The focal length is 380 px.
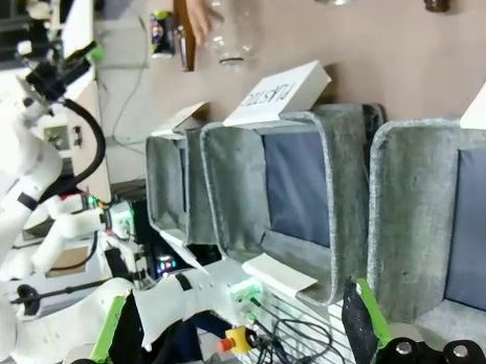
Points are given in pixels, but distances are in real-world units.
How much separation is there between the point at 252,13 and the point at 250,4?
2.1 centimetres

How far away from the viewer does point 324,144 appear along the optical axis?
348 mm

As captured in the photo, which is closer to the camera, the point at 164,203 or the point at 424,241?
the point at 424,241

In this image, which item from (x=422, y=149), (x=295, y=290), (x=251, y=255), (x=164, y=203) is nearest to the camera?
(x=422, y=149)

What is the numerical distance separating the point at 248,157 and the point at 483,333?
41.5 centimetres

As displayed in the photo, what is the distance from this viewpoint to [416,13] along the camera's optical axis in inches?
13.21

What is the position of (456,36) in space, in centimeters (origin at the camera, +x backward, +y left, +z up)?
(-29.8, -19.7, 13.7)

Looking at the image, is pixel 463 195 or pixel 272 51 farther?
pixel 272 51

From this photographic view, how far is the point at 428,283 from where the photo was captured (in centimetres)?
33.1

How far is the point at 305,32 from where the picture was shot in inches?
20.00

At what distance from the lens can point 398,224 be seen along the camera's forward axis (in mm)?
308

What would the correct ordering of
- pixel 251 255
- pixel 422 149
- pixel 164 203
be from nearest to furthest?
pixel 422 149 < pixel 251 255 < pixel 164 203

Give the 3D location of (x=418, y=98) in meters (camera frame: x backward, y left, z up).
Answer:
(-0.358, -0.179, 0.087)

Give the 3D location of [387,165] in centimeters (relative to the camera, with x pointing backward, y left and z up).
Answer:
(-28.9, -11.5, 1.4)

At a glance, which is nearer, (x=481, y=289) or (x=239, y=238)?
(x=481, y=289)

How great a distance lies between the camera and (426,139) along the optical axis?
28.7cm

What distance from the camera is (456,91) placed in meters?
0.315

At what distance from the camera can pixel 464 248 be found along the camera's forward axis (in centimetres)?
31.3

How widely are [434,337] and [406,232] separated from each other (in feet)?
0.337

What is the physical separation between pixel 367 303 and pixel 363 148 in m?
0.275

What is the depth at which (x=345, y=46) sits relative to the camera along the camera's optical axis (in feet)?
1.448

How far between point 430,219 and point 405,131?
9.8 centimetres

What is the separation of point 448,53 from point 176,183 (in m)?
0.665
